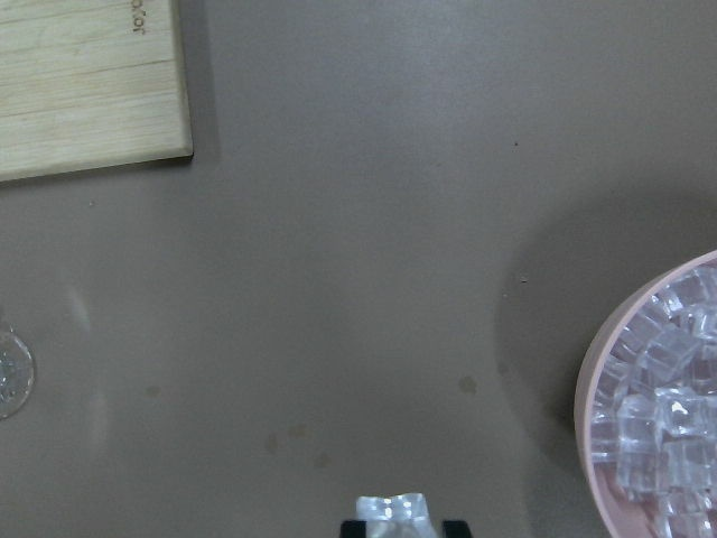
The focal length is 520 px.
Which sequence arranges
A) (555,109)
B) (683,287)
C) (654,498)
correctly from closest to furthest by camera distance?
(683,287) → (654,498) → (555,109)

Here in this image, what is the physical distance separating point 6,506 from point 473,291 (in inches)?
15.00

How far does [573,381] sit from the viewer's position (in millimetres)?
354

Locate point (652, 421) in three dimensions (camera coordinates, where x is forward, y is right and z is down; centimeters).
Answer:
(28.7, 16.3, 8.6)

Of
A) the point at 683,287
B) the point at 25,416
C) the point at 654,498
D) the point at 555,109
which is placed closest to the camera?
the point at 683,287

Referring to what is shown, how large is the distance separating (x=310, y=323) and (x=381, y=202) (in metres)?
0.100

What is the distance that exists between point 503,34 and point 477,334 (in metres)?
0.210

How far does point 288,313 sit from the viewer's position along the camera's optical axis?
0.371 m

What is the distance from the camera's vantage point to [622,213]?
0.353 metres

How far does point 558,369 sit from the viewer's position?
0.355 metres

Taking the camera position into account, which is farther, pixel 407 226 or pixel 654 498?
pixel 407 226

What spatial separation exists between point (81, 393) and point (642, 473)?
1.237ft

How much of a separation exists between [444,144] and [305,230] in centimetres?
11.5

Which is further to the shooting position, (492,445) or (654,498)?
(492,445)

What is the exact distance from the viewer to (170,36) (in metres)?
0.363

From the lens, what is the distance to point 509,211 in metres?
0.359

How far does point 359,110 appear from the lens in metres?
0.368

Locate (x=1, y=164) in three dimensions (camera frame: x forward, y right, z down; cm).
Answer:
(37.2, -25.8, -7.4)

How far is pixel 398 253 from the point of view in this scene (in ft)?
1.197

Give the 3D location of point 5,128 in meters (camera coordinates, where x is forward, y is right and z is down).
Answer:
(0.372, -0.256, -0.100)

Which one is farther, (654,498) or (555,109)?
(555,109)

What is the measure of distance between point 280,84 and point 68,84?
0.151m

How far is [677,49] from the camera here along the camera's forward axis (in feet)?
1.152
